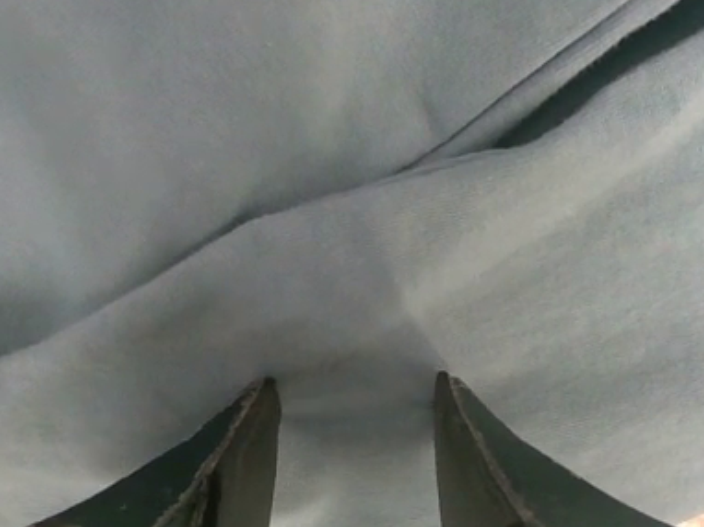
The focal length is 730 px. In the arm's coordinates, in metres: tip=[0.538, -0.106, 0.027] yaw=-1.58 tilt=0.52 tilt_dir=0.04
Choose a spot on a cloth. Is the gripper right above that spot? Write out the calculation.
Cloth: at (135, 135)
Where the gripper would land: (352, 390)
Error right in the image ≈ -0.038 m
Error up in the image ≈ 0.053 m
Image right, in the arm's axes = (cos(yaw), sin(yaw)) = (cos(-1.58), sin(-1.58)) = (-0.009, -1.000)
Image up, in the arm's axes = (-sin(yaw), cos(yaw)) = (1.000, -0.009)
Move = error right × image right + error up × image up = -0.038 × (-0.009, -1.000) + 0.053 × (1.000, -0.009) = (0.053, 0.038) m
Target = tip + move = (0.538, -0.106) + (0.053, 0.038) = (0.591, -0.068) m
Length of the move = √(0.053² + 0.038²) = 0.065 m
Lined up (within 0.02 m)? 0.065 ≥ 0.02, so no
